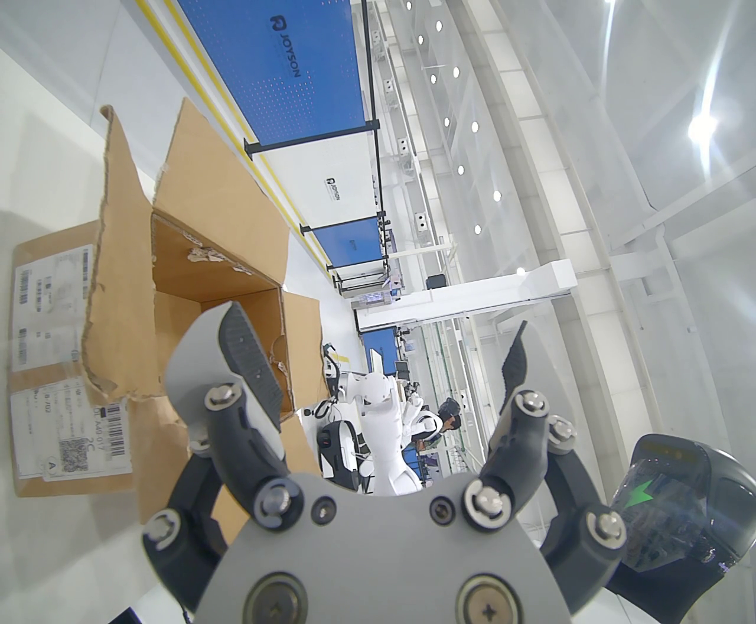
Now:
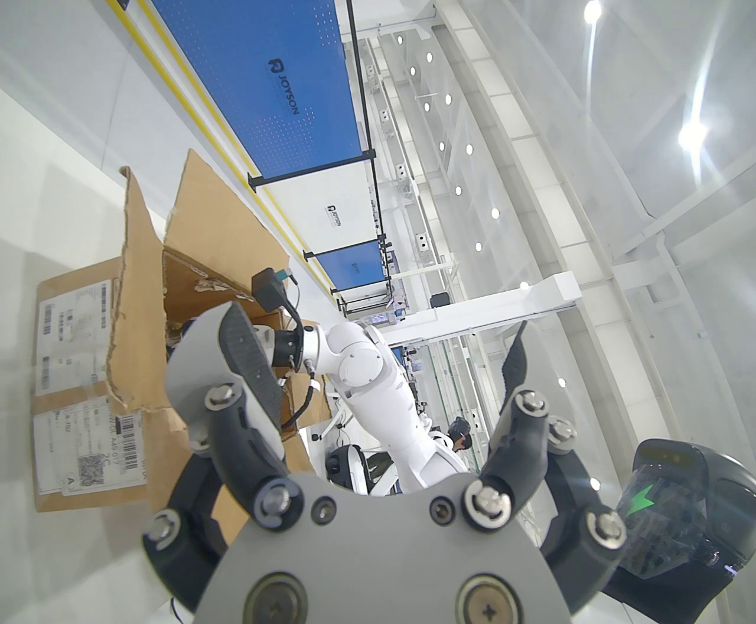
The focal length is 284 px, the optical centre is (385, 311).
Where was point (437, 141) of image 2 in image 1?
[442, 116]
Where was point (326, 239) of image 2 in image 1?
[324, 213]
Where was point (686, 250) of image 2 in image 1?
[685, 244]
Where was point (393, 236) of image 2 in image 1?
[391, 213]
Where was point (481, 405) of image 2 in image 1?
[470, 387]
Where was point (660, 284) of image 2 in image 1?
[655, 277]
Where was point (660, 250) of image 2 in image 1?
[658, 243]
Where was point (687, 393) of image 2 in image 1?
[672, 385]
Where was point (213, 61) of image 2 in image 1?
[210, 15]
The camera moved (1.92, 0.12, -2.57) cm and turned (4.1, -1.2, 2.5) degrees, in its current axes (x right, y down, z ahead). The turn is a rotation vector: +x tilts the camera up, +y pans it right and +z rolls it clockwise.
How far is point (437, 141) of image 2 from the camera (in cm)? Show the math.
Same point in image 1: (442, 116)
Lens distortion: small
With the camera's turn undone = (442, 116) rotated by (-4.1, 1.2, -2.5) degrees = (438, 142)
Shift in x = 438 - 437 = 1 px, too small to triangulate
Depth by eye ≈ 722.4 cm
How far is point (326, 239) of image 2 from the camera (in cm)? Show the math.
Same point in image 1: (324, 213)
Lens distortion: small
With the camera's turn undone = (324, 213) rotated by (-4.1, 1.2, -2.5) degrees = (328, 238)
Shift in x = 328 - 326 = 2 px, too small to triangulate
Depth by eye ≈ 350.3 cm
